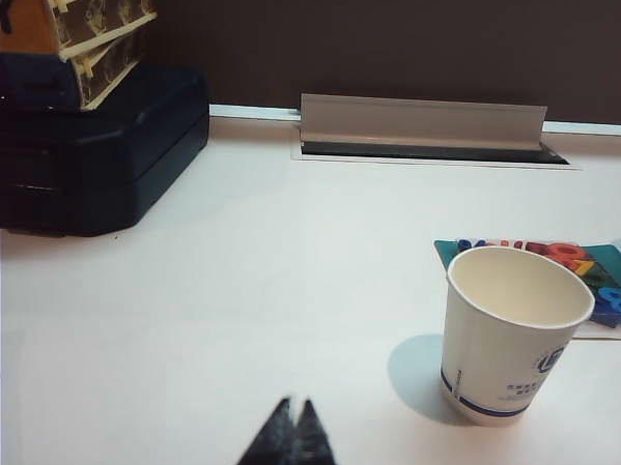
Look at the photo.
How far forward must the end effector still travel before its fingertips draw even with the paper cup? Reply in plain English. -> The axial distance from the jaws to the paper cup is 4.4 in.
Relative to my fingertips, how far to the side is the paper cup? Reply in plain English. -> Compared with the fingertips, the paper cup sits off to the side by 3.5 in to the right.
